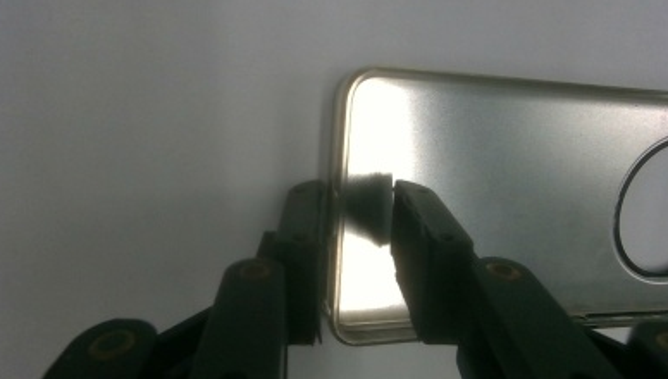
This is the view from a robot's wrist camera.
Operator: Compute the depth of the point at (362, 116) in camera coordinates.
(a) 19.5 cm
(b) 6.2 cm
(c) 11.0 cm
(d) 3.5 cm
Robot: c
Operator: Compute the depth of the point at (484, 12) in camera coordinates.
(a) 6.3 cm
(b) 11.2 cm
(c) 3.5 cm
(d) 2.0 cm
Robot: b
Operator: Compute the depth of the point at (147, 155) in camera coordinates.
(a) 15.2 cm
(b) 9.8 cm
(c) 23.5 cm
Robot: b
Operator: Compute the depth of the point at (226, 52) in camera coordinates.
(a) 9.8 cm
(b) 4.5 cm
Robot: a
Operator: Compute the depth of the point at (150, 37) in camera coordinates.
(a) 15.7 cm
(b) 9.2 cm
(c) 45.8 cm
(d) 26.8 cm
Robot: b
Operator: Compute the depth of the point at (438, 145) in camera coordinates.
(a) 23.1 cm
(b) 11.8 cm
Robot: b
